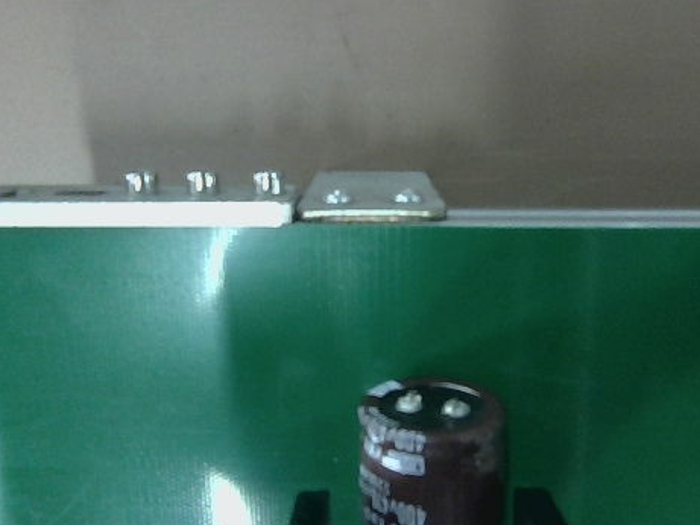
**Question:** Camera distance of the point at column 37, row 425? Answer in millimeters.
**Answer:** 170 mm

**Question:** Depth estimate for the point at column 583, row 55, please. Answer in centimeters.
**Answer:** 21.0 cm

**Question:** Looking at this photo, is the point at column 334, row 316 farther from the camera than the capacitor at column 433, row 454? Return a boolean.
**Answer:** true

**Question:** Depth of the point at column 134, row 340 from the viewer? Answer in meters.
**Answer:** 0.164 m

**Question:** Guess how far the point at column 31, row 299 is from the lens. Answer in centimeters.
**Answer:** 16.2 cm

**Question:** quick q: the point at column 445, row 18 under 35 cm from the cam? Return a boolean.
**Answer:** true

